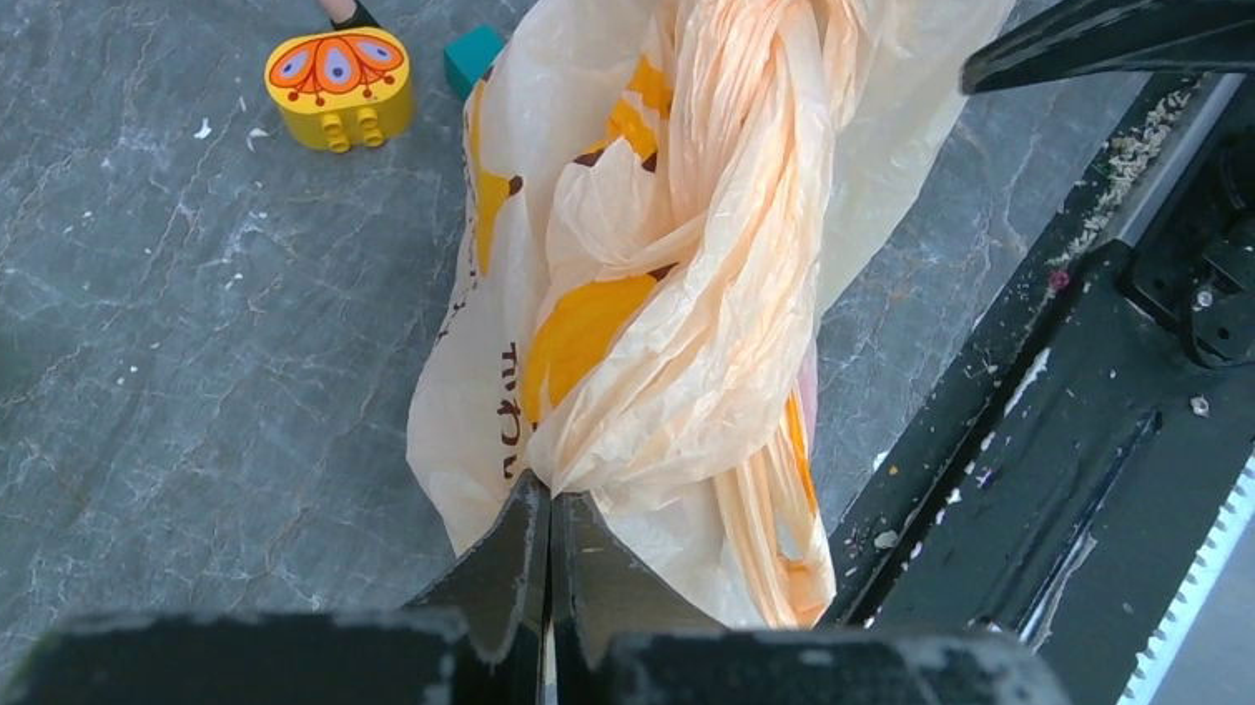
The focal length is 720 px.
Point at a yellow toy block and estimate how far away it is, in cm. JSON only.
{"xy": [339, 69], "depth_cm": 31.7}
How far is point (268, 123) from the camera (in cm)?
34.3
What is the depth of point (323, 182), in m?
0.340
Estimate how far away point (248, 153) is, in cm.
33.9
